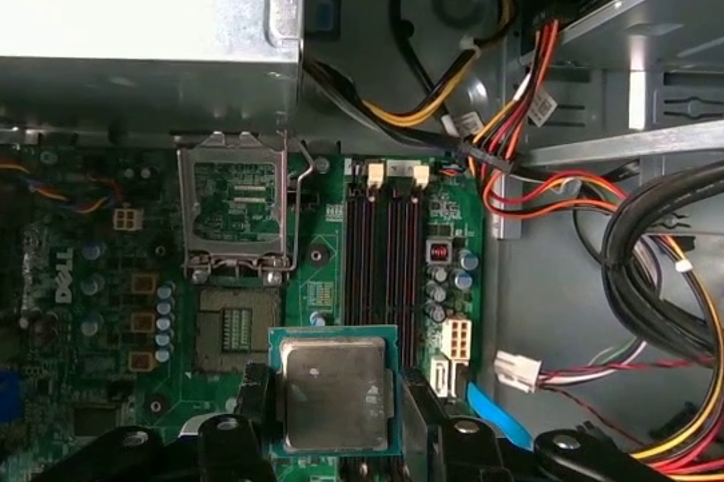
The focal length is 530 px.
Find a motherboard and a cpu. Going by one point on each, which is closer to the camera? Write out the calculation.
Motherboard: pixel (72, 298), depth ≈ 25.0 cm
Cpu: pixel (334, 394), depth ≈ 14.7 cm
Depths: 14.7 < 25.0
Answer: cpu
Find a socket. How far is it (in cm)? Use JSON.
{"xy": [233, 323], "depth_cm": 25.1}
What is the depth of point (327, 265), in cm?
25.4
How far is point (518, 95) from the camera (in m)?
0.219
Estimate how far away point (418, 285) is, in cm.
25.0
